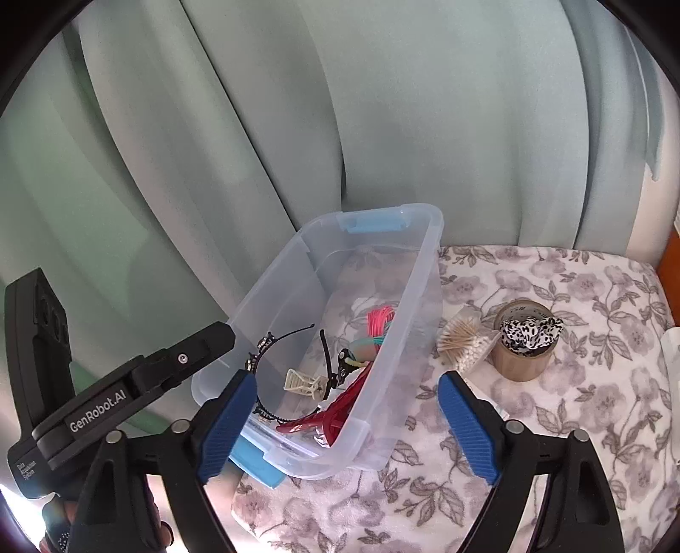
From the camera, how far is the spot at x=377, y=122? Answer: 10.7 inches
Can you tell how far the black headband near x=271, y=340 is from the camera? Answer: 12.2 inches
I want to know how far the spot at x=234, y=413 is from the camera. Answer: 3.4 inches
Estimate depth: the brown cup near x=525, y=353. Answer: 9.3 inches
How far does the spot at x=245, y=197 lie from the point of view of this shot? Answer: 12.8 inches
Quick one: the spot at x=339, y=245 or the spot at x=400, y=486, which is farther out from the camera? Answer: the spot at x=339, y=245
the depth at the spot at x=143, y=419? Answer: 9.0 inches
